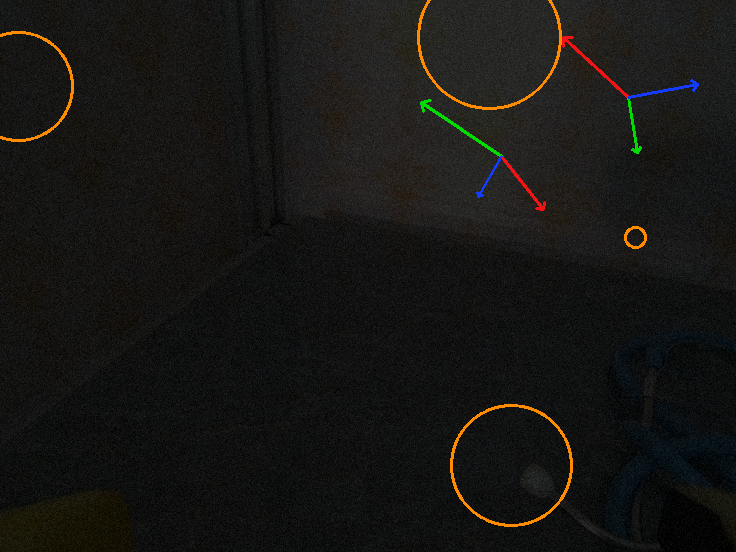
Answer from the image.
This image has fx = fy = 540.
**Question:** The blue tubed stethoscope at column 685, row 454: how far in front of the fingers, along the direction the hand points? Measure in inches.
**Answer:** 4.4 inches

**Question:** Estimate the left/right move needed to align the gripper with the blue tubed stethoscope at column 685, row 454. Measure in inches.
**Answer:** right: 4.9 inches

